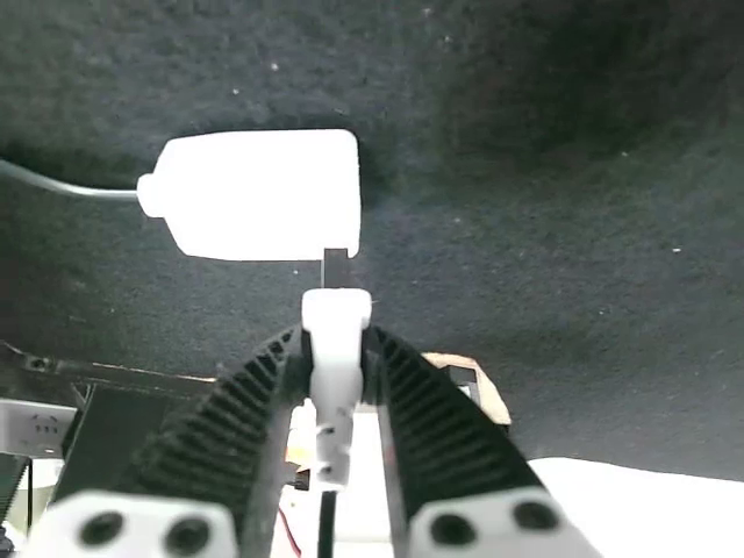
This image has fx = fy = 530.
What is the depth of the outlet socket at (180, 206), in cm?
13.7
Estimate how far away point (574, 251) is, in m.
0.164
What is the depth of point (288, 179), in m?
0.125
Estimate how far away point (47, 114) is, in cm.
13.1
